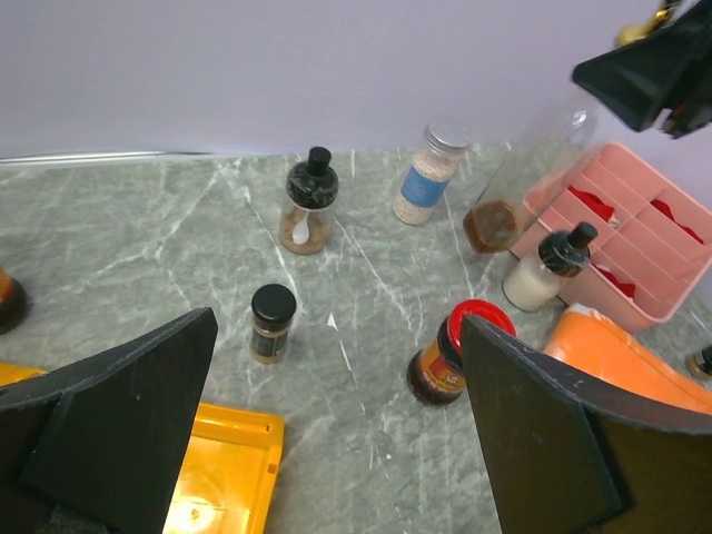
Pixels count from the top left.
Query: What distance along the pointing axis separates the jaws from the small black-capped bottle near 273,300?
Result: 0.150 m
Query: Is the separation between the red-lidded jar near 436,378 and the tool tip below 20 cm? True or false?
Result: false
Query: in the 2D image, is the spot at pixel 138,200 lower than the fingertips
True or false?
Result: false
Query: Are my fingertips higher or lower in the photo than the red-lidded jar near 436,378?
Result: higher
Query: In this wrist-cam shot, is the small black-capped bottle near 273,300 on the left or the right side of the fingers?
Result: left
